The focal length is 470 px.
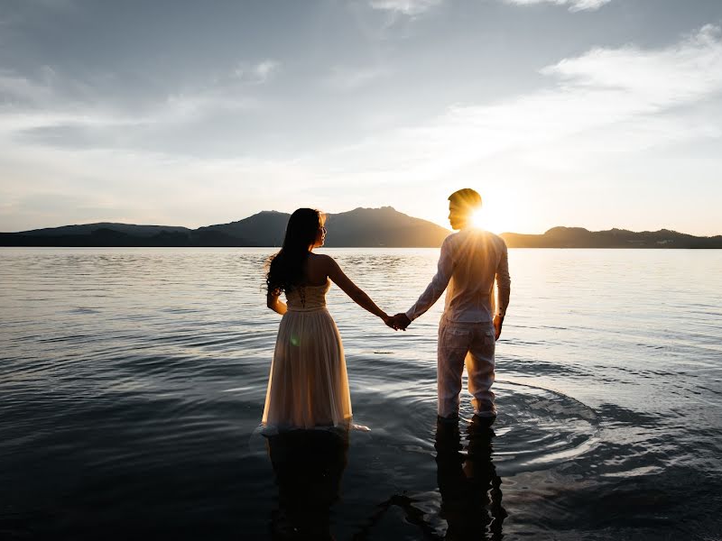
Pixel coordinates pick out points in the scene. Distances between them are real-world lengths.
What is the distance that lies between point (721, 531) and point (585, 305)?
21396 millimetres

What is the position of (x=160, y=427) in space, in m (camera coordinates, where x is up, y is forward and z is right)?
(-2.40, 7.28, -3.06)

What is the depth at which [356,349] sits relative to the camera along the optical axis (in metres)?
13.9

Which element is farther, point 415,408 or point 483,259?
point 415,408

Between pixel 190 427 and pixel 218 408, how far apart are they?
0.93 meters

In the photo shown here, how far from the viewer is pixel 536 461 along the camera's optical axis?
583cm

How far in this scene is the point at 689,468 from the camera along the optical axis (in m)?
5.60

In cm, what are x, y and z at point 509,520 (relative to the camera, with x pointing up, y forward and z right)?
(-245, 457, 145)

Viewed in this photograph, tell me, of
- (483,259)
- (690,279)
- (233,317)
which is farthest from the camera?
(690,279)

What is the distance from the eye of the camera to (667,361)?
463 inches

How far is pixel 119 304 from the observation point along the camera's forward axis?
23.0 meters

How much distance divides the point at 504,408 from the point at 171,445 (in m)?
5.25

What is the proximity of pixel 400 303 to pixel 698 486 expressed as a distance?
19217 millimetres

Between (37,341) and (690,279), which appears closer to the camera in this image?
(37,341)

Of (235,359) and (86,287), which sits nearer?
(235,359)

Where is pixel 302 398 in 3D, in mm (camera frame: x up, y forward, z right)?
(-1708, 6281, -769)

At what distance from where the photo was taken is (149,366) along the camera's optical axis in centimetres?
1132

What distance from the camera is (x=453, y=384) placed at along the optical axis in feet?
22.3

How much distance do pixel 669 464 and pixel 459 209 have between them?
4.13 meters

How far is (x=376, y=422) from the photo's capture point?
747 cm

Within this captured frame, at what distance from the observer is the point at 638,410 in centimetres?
787

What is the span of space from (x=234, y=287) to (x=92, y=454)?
28418mm

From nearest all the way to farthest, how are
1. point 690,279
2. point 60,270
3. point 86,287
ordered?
point 86,287
point 690,279
point 60,270
